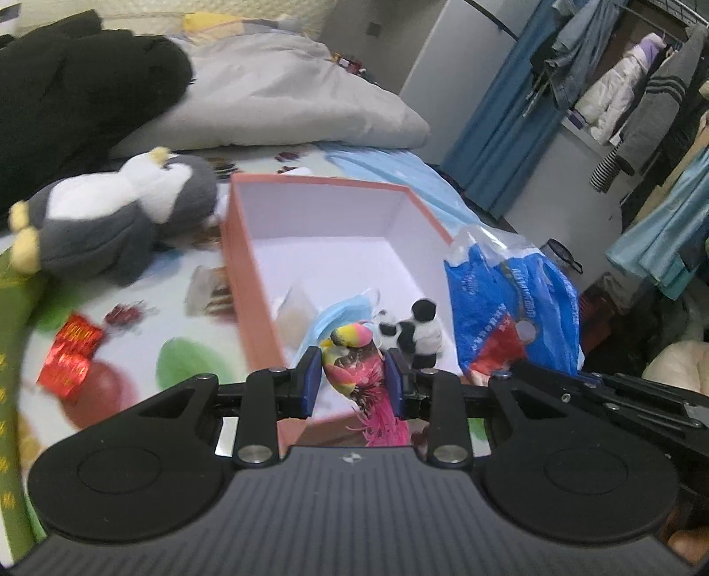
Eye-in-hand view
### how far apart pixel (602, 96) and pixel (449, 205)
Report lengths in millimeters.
1181 millimetres

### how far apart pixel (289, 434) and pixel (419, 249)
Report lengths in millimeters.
386 millimetres

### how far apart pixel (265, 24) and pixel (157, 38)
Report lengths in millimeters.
937 millimetres

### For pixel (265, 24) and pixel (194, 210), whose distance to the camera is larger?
Pixel (265, 24)

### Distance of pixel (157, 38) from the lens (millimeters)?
390 millimetres

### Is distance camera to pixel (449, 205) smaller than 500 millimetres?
No

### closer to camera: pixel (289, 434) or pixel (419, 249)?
Pixel (289, 434)

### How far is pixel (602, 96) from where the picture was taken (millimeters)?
1055 millimetres

